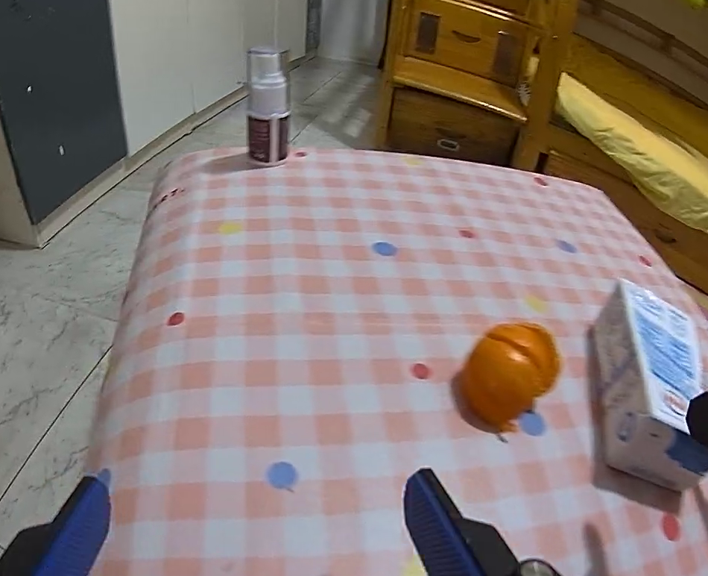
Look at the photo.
Q1. From the camera, how far is the point at <320, 371>? (Unit: cm)
A1. 20cm

Q2. From the point at <471, 18>, how far is the point at <324, 131>? (Unit: cm)
A2. 68cm

Q3. closest to cam between the point at <535, 415> and the point at <324, 131>?
A3. the point at <535, 415>

Q4. ok so the point at <481, 116> and the point at <447, 198>, which one is further away from the camera in this shot
A4. the point at <481, 116>

Q5. Determine whether the point at <471, 18> is located at a distance greater than 300cm from the camera. Answer yes or no.
A5. no

Q6. What distance separates the point at <210, 115> from the camera? (Unit: cm)
A6. 153cm

